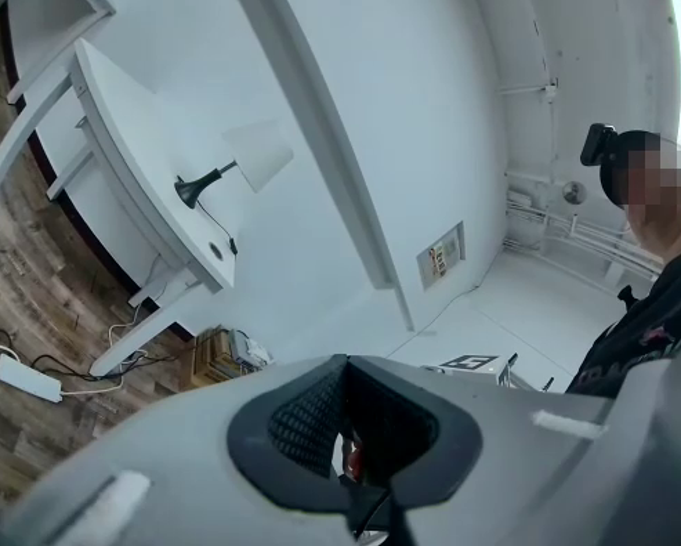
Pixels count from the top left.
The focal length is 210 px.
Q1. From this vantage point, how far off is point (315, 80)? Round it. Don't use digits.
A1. Seventy-six centimetres.

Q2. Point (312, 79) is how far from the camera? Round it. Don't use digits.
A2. Seventy-six centimetres.

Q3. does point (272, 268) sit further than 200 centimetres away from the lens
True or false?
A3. False.

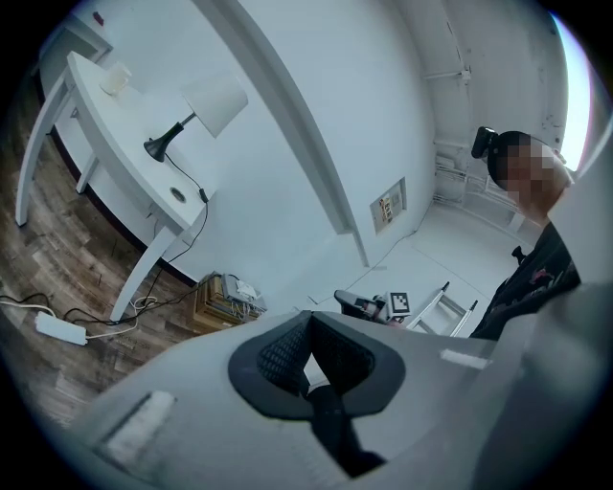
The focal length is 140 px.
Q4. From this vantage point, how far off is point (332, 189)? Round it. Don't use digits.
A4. One hundred thirteen centimetres.

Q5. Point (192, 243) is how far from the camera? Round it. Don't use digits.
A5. Eighty-five centimetres.

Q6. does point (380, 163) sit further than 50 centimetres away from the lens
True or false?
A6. True.

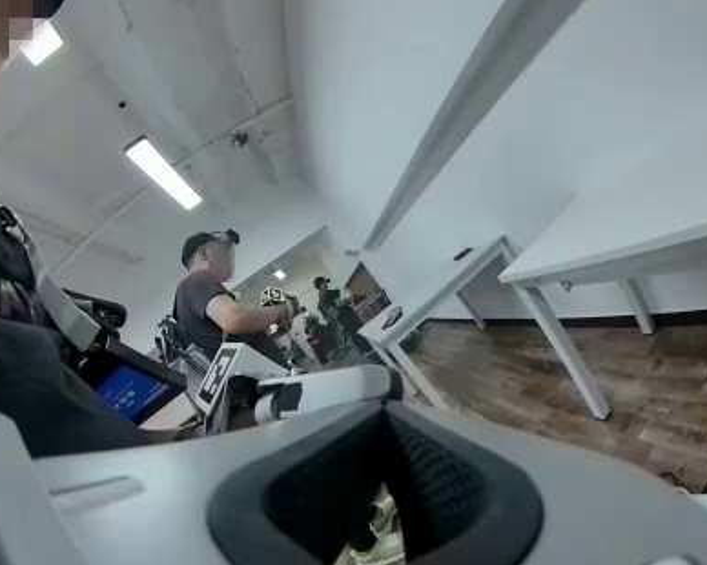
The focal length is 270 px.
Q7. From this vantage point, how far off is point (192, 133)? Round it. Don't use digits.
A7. Two hundred thirty-four centimetres.

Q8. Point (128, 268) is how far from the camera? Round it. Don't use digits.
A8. Three hundred seventy-one centimetres.

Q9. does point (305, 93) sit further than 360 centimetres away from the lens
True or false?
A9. False.

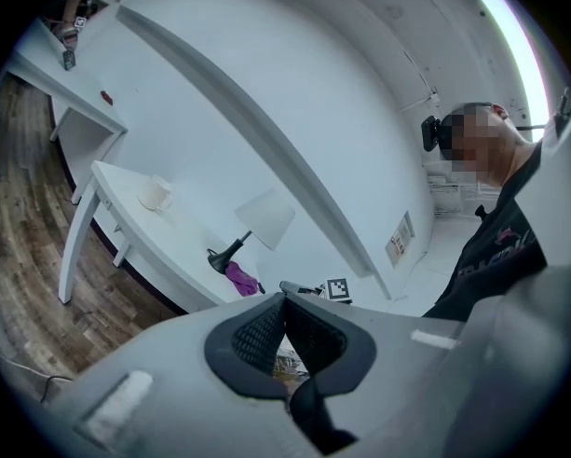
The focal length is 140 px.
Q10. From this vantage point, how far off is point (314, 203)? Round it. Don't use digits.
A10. One hundred three centimetres.

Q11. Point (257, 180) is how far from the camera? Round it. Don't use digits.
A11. Eighty-eight centimetres.

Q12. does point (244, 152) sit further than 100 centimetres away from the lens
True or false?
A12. False.

